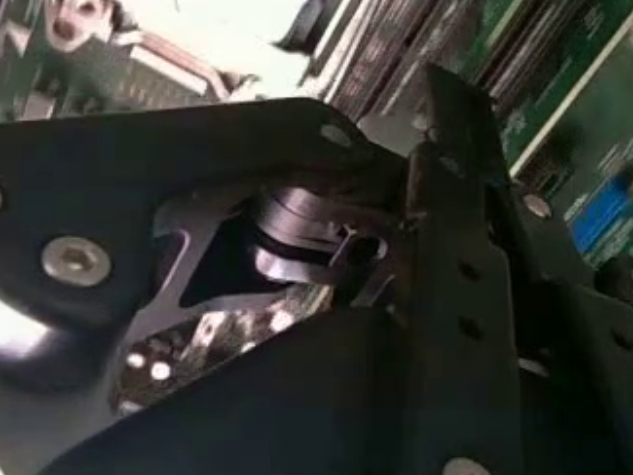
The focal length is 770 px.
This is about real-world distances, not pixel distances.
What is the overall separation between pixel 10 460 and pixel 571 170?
156 mm

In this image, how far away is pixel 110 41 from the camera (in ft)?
0.626

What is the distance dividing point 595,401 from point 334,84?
12.1 centimetres

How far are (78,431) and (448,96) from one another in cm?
9.9

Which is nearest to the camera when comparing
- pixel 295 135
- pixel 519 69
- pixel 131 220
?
pixel 131 220

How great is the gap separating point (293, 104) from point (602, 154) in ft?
0.343

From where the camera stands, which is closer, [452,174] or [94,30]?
[452,174]

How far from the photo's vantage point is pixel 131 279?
0.079m

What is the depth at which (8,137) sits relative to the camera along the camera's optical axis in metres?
0.088

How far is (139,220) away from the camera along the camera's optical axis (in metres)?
0.086

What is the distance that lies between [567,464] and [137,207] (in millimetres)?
54

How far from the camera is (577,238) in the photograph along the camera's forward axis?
19.9cm

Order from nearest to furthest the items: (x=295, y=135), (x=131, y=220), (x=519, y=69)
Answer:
1. (x=131, y=220)
2. (x=295, y=135)
3. (x=519, y=69)

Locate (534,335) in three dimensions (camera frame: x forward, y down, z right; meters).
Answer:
(0.105, 0.013, 0.030)

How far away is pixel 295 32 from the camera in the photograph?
0.180 metres

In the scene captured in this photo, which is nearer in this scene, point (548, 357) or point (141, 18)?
point (548, 357)

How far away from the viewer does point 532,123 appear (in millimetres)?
179

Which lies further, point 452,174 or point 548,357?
point 452,174

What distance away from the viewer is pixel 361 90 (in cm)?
19.0

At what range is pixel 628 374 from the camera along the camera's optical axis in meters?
0.088

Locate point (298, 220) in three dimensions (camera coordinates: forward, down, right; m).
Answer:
(0.114, -0.003, -0.002)

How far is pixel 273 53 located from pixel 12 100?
0.075m

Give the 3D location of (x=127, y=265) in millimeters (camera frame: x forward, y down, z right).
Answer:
(80, 3, -19)
